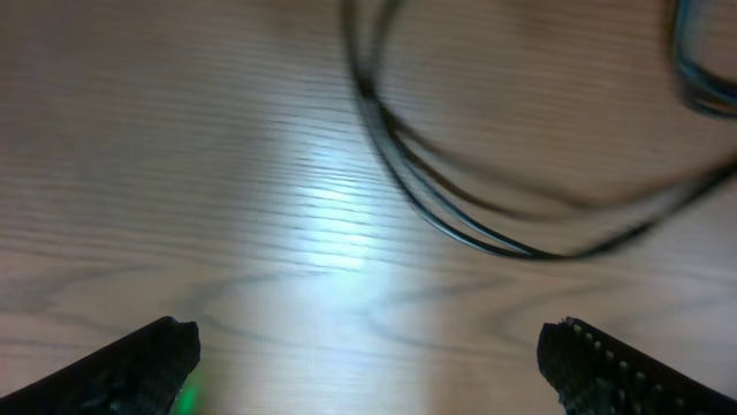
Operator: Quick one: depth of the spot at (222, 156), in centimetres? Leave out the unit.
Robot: 18.2
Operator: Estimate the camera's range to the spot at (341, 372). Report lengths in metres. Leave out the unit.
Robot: 0.284
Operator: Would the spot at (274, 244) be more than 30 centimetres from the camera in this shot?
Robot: no
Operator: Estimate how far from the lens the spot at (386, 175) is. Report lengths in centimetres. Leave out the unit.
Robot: 19.5
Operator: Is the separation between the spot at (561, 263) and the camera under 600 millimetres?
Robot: yes
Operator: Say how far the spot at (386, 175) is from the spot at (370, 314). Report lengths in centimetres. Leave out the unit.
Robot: 10.5
